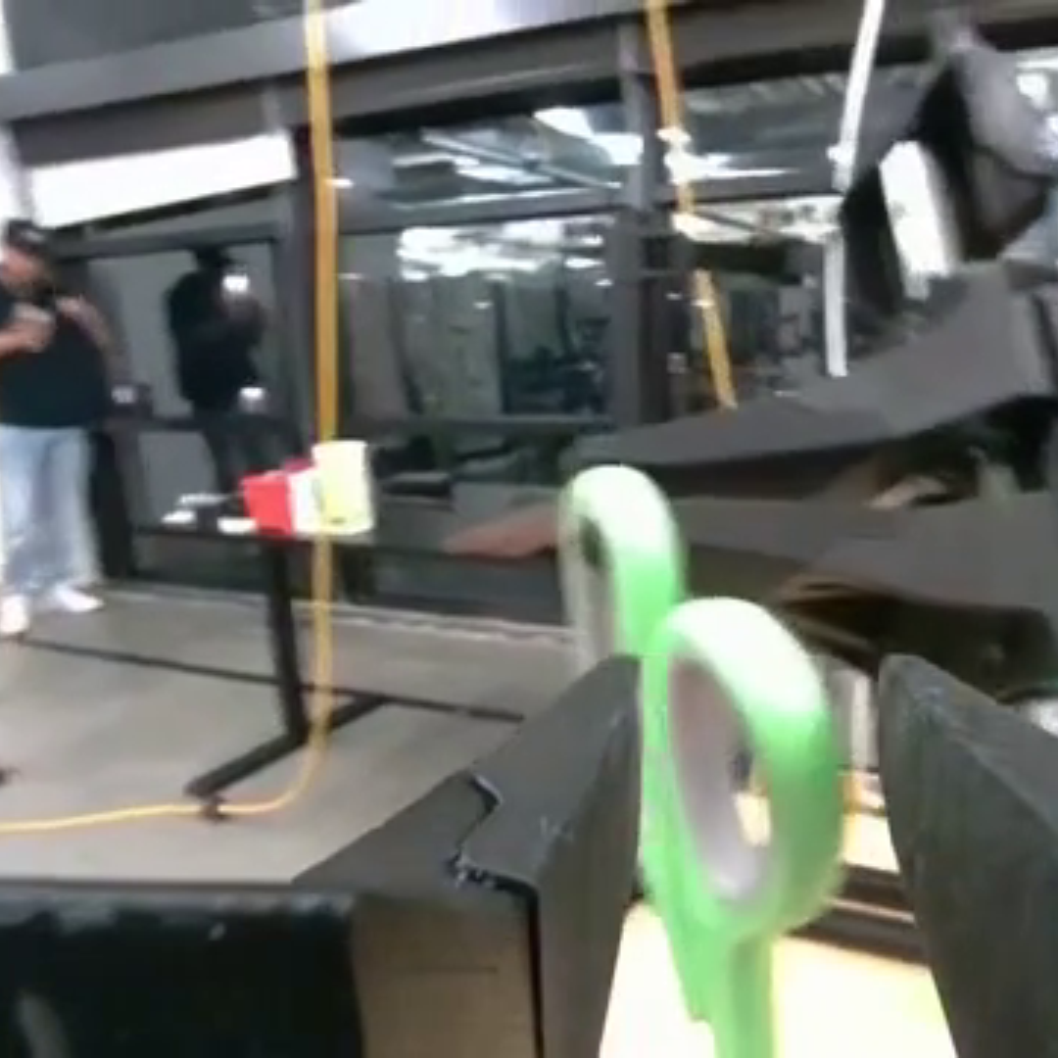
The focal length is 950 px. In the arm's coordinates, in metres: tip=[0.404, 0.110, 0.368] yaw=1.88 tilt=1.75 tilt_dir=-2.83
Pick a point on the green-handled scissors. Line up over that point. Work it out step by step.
Green-handled scissors: pixel (730, 671)
Going straight down, the gripper lands at: (764, 703)
Offset right in the picture ≈ -0.004 m
Offset up in the picture ≈ -0.003 m
Picture right, in the arm's axes = (cos(yaw), sin(yaw)) = (cos(1.88), sin(1.88)) = (-0.304, 0.953)
Picture up, in the arm's axes = (-sin(yaw), cos(yaw)) = (-0.953, -0.304)
Move = offset right × picture right + offset up × picture up = -0.004 × (-0.304, 0.953) + (-0.003) × (-0.953, -0.304) = (0.004, -0.003) m
New position = tip + move = (0.404, 0.110) + (0.004, -0.003) = (0.408, 0.107) m
Distance to move = √(0.004² + (-0.003)²) = 0.005 m
Lined up before the move (within 0.02 m)? 0.005 < 0.02, so yes
